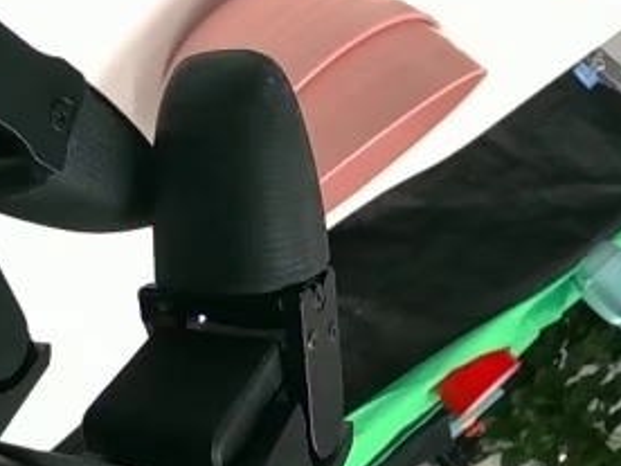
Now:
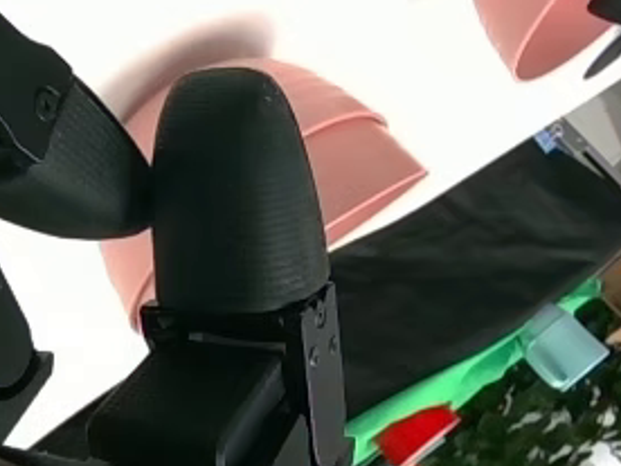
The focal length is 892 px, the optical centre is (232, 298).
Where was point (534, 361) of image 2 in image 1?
[592, 299]
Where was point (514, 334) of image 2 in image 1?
[569, 273]
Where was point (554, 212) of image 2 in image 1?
[601, 147]
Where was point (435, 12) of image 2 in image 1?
out of view
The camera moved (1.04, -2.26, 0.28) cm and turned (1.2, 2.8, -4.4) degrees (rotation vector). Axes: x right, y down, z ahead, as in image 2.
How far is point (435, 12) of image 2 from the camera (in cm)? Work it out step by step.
Match in image 1: out of view, so can't triangulate
Estimated depth ≈ 44.2 cm
